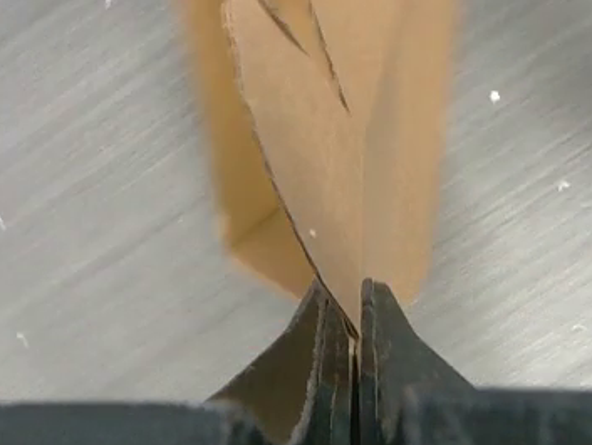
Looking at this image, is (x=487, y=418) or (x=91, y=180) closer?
(x=487, y=418)

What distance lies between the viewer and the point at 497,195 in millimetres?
357

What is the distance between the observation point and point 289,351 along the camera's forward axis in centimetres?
10.0

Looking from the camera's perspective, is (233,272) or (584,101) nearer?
(584,101)

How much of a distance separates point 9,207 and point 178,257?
0.113 metres

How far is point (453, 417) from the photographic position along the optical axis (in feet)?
0.108

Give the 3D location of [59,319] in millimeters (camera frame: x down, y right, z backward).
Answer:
(58, -140, -410)

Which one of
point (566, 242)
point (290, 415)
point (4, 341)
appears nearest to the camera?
point (290, 415)

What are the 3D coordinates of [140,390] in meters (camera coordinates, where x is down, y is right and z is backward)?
(0.098, -0.090, -0.397)

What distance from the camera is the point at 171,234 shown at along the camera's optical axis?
39.7 centimetres

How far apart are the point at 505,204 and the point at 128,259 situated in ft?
0.728

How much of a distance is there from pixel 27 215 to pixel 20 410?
0.410m

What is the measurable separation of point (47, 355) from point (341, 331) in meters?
0.344

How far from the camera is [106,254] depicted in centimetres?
40.5

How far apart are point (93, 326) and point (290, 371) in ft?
1.109

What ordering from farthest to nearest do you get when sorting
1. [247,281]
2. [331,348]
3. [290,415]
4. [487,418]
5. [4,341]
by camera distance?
[4,341]
[247,281]
[331,348]
[290,415]
[487,418]

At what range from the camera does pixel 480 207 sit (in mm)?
359

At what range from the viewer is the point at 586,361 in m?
0.343

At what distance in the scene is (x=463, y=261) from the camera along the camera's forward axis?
1.180ft

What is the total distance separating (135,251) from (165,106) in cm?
8.7

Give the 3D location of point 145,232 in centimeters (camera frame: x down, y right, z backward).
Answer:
(0.6, -8.8, -40.1)

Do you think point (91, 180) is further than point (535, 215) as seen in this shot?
Yes

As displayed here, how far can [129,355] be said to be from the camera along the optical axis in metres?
0.400
